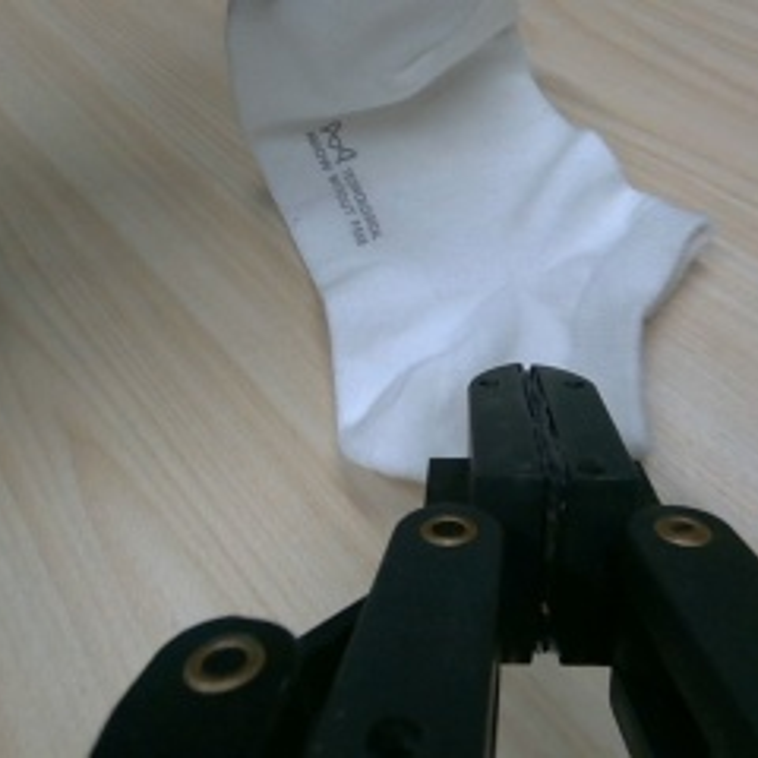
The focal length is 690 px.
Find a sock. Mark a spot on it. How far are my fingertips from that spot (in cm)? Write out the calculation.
Where the fingertips would meet: at (520, 418), depth ≈ 11.2 cm
Sock: at (494, 257), depth ≈ 16.6 cm
Ahead = object depth − fingertip depth = 16.6 − 11.2 = 5.4 cm
Right of the fingertips ≈ -0.2 cm
Down from the fingertips ≈ -3.6 cm
Distance = √(ahead² + right² + down²) = √(5.4² + (-0.2)² + (-3.6)²) = 6.5 cm
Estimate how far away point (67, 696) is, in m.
0.130
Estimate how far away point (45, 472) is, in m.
0.156
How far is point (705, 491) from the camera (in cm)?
13.3
